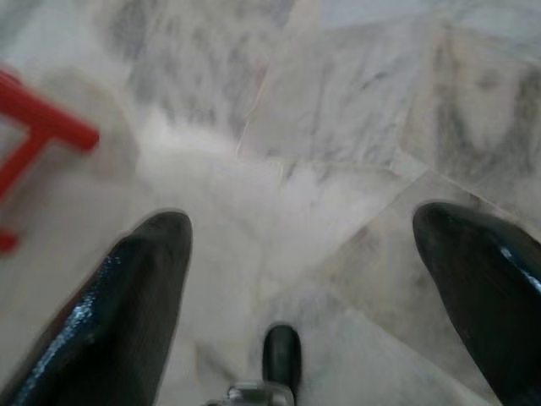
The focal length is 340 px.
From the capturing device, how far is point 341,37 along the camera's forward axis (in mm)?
790

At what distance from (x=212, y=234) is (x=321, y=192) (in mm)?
241

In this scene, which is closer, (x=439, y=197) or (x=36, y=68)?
(x=439, y=197)

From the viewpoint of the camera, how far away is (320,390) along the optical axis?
2.013 feet

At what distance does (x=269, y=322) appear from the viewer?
64.9cm

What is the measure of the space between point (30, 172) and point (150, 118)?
1.100ft

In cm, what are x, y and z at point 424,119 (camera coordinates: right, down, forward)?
(33.0, -17.3, 71.4)

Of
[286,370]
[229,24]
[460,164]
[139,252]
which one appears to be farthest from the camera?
[229,24]

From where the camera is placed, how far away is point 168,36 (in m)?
0.84

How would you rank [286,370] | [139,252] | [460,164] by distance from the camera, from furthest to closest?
[460,164] > [286,370] > [139,252]

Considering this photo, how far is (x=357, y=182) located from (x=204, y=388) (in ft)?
1.63

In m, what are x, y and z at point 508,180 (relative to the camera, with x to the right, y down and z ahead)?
(0.474, -0.042, 0.666)

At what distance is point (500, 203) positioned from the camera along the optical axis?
65.7 centimetres

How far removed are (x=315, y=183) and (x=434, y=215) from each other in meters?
0.62

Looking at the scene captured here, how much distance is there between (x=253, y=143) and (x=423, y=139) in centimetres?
35.7

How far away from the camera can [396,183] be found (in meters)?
0.69

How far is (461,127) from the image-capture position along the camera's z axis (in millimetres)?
705

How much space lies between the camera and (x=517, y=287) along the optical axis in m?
0.06

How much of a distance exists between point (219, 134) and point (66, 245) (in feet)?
1.52

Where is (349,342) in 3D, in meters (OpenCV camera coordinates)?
(0.149, 0.259, 0.625)

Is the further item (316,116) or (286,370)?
(316,116)

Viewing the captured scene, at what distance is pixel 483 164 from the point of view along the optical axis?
26.72 inches
